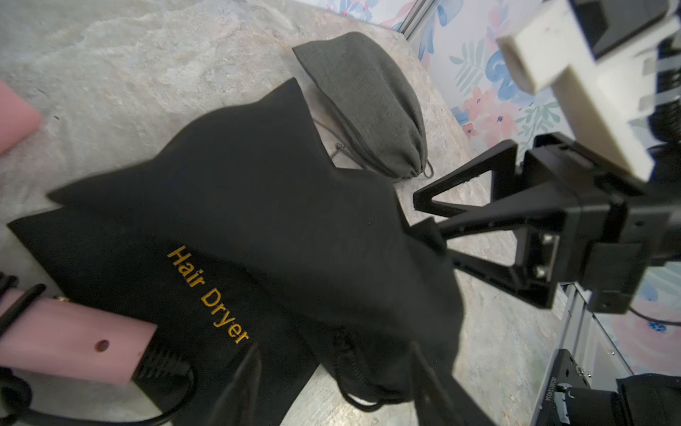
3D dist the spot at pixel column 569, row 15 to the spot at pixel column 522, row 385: 41.8 cm
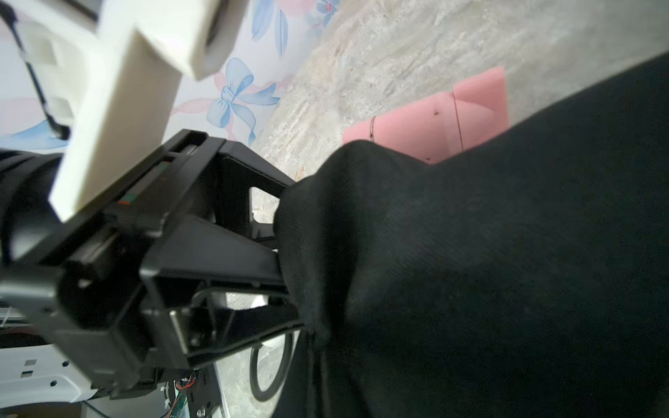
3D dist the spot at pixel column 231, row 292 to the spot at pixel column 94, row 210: 4.8 cm
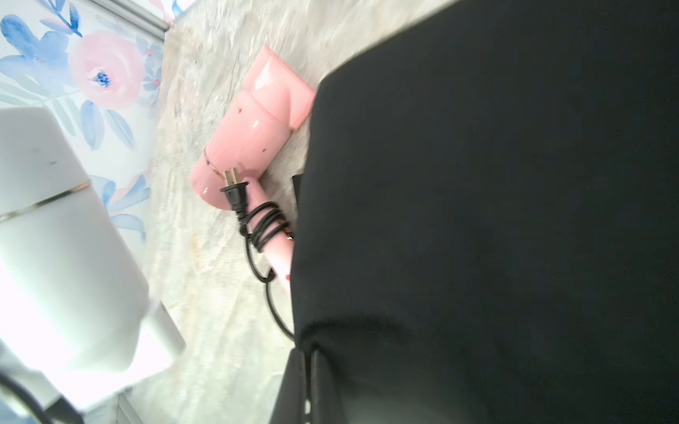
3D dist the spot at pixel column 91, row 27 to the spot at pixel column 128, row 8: 7.8 cm
